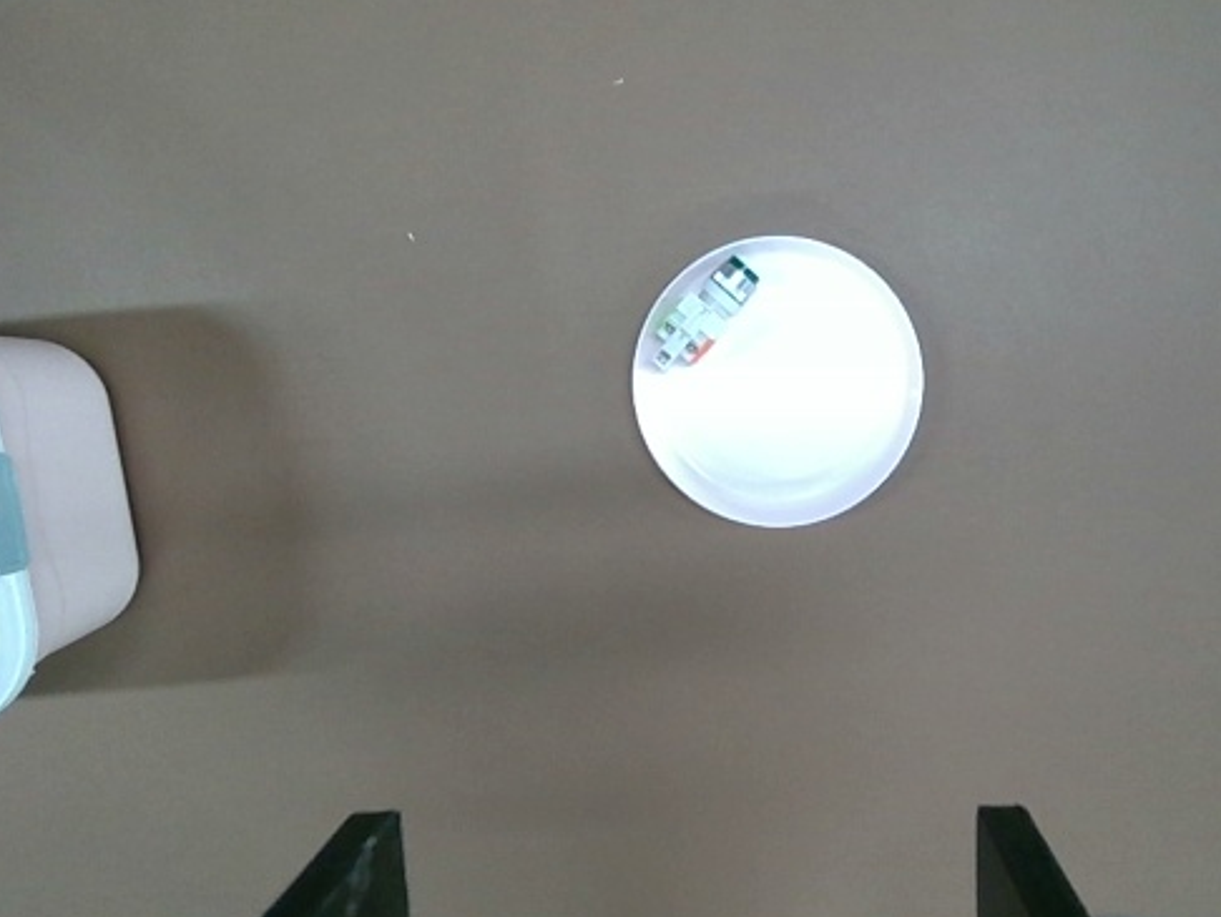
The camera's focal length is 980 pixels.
the pink plate located at x=800, y=405 how wide
Round it. Reply in plain English.

My estimate is 7 inches.

what is distance of the box located at x=21, y=521 to the camera
Round it. Reply in plain English.

Maybe 20 inches.

Distance of the pink plate located at x=800, y=405 from the lens? Round it. Reply in plain English.

That's 25 inches.

how far apart the pink plate located at x=800, y=405 and the box located at x=21, y=521
Round it. Reply in plain English.

Just about 17 inches.

